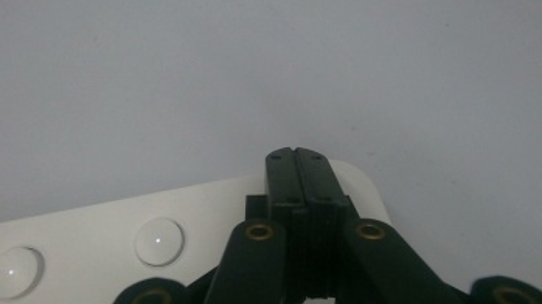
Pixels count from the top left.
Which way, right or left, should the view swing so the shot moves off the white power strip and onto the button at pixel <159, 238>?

Right.

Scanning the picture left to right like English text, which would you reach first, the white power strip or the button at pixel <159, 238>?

The white power strip.

